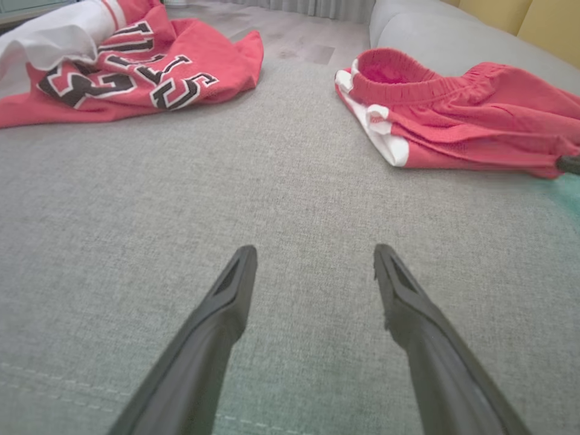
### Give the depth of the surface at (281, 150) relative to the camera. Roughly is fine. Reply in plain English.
The surface at (281, 150) has a depth from the camera of 9 in.

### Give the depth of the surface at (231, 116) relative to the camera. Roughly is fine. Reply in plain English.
The surface at (231, 116) has a depth from the camera of 10 in.

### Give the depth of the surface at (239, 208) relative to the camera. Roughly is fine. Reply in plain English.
The surface at (239, 208) has a depth from the camera of 7 in.

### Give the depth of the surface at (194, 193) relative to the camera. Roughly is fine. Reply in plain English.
The surface at (194, 193) has a depth from the camera of 7 in.

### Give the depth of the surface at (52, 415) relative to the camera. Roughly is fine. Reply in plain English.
The surface at (52, 415) has a depth from the camera of 5 in.

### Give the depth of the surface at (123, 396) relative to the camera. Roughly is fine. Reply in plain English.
The surface at (123, 396) has a depth from the camera of 5 in.

